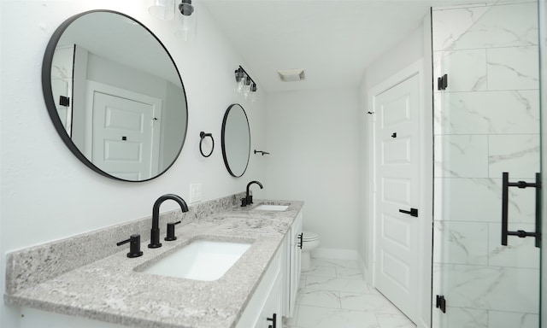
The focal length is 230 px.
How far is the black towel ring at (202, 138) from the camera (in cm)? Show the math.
Endpoints: (207, 132), (206, 157)
Physical size ≈ 16.8 cm
Size in pixels = sqrt((207 - 206)^2 + (157 - 132)^2) = 25 px
Depth = focal length * physical size / size in pixels = 230 * 16.8 / 25 = 154.6 cm
